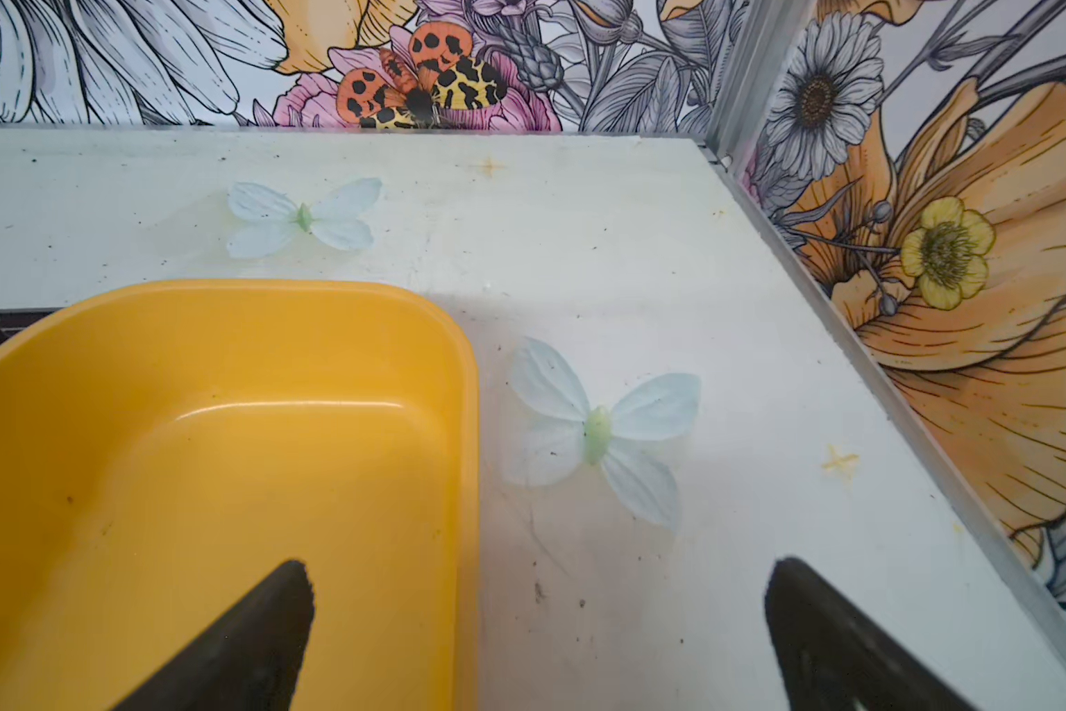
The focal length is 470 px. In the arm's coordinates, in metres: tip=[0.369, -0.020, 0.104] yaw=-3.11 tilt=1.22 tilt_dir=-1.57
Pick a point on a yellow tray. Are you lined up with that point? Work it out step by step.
Yellow tray: at (199, 431)
Spot straight below the gripper: (512, 674)
Offset right in the picture: about -0.143 m
Offset up in the picture: about 0.083 m
Picture right, in the arm's axes = (cos(yaw), sin(yaw)) = (cos(-3.11), sin(-3.11)) = (-1.000, -0.032)
Picture up, in the arm's axes = (-sin(yaw), cos(yaw)) = (0.032, -1.000)
Move = offset right * picture right + offset up * picture up = -0.143 * (-1.000, -0.032) + 0.083 * (0.032, -1.000) = (0.146, -0.078) m
New position = tip + move = (0.369, -0.020) + (0.146, -0.078) = (0.515, -0.098) m
Length of the move = sqrt(0.146^2 + (-0.078)^2) = 0.166 m
Lined up (within 0.02 m)? 0.166 >= 0.02, so no
